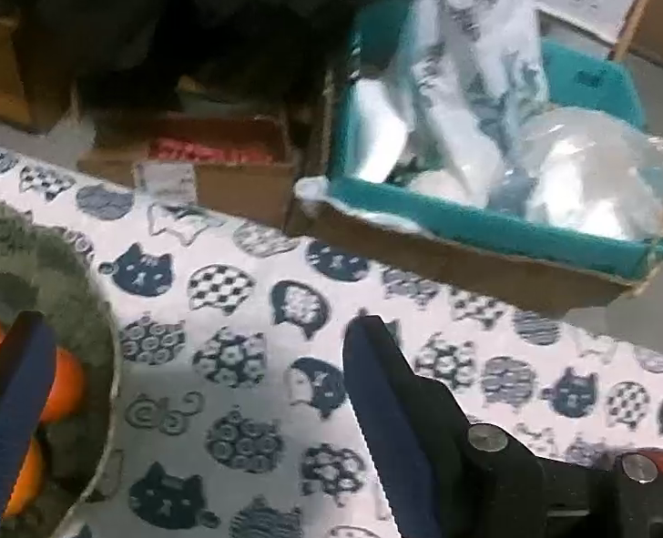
Q1. Checking: how far is point (36,242) from my camera right now, in millimeters? Answer in a sentence.
A1. From where the picture was taken, point (36,242) is about 328 millimeters away.

Q2. In three-dimensional space, how far apart are point (325,158) and point (230,206), in millimeters? Answer in a sentence.
A2. The actual distance between point (325,158) and point (230,206) is close to 239 millimeters.

Q3. What's the z-distance of point (230,206) from the camera, in millimeters? Answer in a sentence.
A3. The distance between the lens and point (230,206) is 696 millimeters.

Q4. Can you measure point (325,63) to point (36,242), in millimeters? Answer in a sentence.
A4. Point (325,63) and point (36,242) sit about 354 millimeters from each other.

Q5. Which is more close to camera, point (168,514) or point (80,12)? Answer in a sentence.
A5. In this photo, of point (168,514) and point (80,12), the one closer to the camera is point (168,514).

Q6. How far from the camera would you say point (325,63) is, in millimeters? Answer in a sentence.
A6. In camera coordinates, point (325,63) has a depth of 555 millimeters.

Q7. How far does point (392,314) lie from the point of view of this shot, in millimeters? Answer in a sentence.
A7. The depth at point (392,314) is 352 millimeters.

